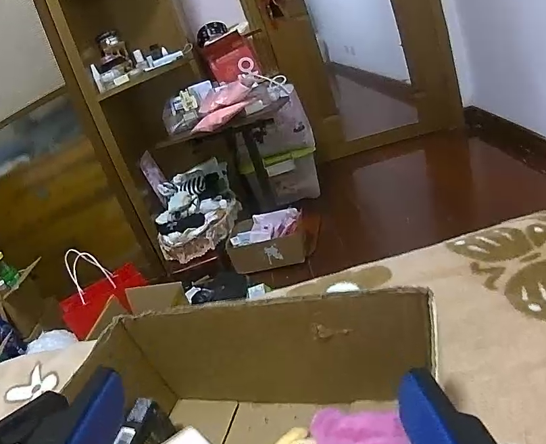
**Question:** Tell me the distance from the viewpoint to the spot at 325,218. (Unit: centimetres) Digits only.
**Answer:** 155.4

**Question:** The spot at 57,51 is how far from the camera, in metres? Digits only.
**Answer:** 1.116

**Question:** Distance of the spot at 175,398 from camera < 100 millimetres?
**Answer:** No

